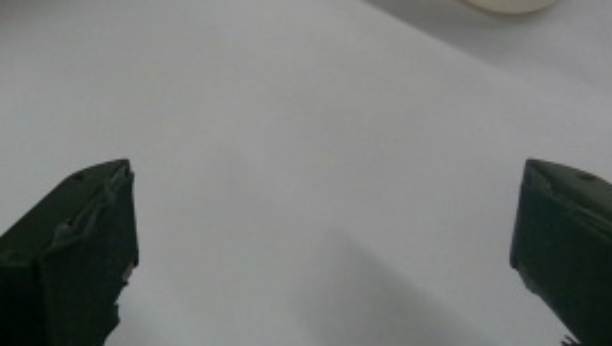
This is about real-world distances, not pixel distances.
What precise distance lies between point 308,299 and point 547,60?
0.123 metres

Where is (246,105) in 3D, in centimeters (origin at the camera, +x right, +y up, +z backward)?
(-2.2, 2.5, -18.2)

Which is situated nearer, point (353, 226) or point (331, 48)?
point (353, 226)

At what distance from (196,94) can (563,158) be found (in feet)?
0.422

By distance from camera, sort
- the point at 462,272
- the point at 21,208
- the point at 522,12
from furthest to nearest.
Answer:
the point at 522,12 > the point at 21,208 > the point at 462,272

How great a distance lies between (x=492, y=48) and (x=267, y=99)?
8.6 cm

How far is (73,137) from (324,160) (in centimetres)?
9.4

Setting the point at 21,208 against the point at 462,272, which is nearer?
the point at 462,272

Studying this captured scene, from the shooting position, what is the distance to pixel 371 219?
0.154 metres

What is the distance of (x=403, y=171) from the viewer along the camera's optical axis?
0.533 ft

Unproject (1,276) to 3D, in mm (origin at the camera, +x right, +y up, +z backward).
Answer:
(-39, -13, -61)

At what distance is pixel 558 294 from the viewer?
0.086 meters

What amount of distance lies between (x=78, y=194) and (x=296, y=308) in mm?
80

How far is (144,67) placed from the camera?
0.195 m

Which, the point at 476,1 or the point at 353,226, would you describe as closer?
the point at 353,226

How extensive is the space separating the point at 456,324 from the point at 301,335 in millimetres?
42

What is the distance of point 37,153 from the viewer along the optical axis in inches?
6.95

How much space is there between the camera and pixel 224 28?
0.204 m

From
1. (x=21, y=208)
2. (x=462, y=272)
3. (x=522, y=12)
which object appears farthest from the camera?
(x=522, y=12)

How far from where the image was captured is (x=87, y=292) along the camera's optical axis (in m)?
0.073

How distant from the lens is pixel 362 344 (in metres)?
0.136

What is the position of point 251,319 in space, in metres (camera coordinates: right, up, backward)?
(-0.016, -0.042, -0.141)

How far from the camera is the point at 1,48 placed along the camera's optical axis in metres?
0.207
